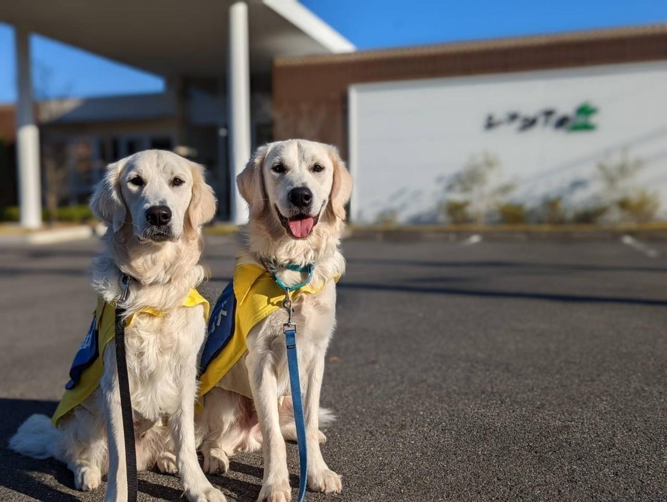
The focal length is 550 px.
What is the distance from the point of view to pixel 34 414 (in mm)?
3518

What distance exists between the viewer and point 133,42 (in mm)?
20328

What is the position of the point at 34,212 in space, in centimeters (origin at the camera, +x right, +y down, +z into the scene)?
(-1039, -135, 1925)

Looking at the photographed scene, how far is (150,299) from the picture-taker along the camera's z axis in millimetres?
2588

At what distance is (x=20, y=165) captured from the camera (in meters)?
18.8

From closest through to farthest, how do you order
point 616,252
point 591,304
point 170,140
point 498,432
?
point 498,432 → point 591,304 → point 616,252 → point 170,140

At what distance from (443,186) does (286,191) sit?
16919mm

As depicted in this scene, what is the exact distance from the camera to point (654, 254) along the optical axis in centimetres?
1121

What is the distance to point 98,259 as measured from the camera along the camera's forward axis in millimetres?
2756

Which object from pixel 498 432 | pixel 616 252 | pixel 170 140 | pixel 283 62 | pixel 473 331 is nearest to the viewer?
pixel 498 432

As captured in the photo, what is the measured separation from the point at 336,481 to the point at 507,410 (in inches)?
55.7

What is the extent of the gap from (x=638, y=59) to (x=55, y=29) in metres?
19.0

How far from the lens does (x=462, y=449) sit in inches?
120

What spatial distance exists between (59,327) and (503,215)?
48.7ft

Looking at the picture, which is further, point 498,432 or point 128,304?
point 498,432

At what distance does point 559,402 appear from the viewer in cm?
366

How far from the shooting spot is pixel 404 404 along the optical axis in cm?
378

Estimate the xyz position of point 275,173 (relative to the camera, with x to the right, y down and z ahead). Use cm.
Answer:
(-31, -41, 293)

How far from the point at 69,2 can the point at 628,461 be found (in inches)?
724

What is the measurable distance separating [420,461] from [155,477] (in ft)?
4.56

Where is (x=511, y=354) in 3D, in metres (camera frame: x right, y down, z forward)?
(1.56, 0.91, 4.85)

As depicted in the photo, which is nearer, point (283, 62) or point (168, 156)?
point (168, 156)

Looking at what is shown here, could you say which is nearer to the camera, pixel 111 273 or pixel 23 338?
pixel 111 273
